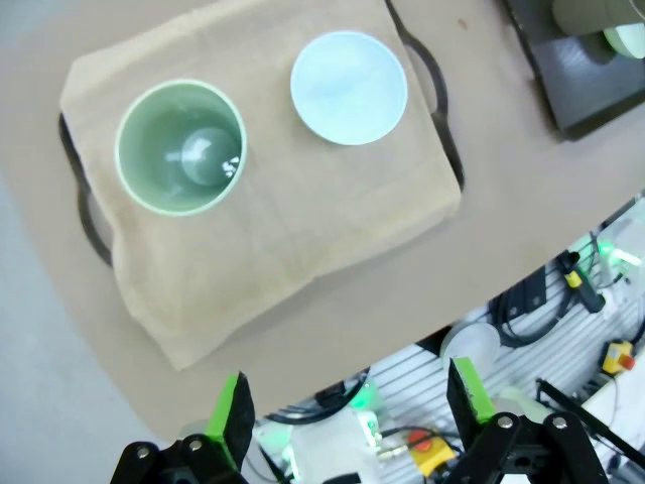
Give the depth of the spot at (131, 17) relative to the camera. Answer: 12.6 inches
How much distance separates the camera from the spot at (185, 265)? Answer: 15.0 inches
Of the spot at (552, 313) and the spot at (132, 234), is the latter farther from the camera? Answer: no
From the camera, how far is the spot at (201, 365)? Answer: 16.5 inches
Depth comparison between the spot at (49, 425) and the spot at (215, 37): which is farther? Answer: the spot at (49, 425)
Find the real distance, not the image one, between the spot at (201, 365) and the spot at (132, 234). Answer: 7.1 inches
